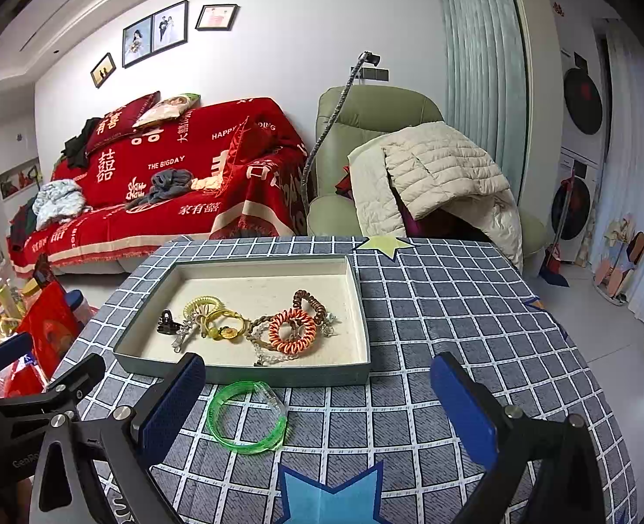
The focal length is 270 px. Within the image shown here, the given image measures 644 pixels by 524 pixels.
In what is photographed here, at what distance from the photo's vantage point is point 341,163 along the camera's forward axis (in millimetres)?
1203

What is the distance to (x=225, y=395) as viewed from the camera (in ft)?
0.74

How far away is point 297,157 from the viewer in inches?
57.75

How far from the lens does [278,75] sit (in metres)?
1.50

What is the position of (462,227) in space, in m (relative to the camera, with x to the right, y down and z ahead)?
(0.424, -0.110, 0.726)

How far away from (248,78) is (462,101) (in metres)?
1.42

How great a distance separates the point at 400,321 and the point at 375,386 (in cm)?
10.6

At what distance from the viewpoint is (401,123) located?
123.1cm

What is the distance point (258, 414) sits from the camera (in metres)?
0.22

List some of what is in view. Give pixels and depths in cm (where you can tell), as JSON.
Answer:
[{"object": "shallow tray", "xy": [246, 375], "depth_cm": 23.2}, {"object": "green bangle", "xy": [248, 419]}, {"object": "orange coil tie", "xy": [291, 331]}, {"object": "yellow coil tie", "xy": [202, 306]}]

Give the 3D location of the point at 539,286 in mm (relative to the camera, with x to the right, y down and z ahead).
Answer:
(1394, 126, 1288)

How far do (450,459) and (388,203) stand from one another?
65.6cm

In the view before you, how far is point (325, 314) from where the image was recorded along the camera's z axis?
32.3 cm

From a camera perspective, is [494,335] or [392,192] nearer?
[494,335]

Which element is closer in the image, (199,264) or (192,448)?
(192,448)

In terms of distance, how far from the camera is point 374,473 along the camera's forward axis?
0.538ft

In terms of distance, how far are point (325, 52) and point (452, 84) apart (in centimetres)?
87.1

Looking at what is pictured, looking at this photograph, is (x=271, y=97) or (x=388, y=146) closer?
(x=388, y=146)
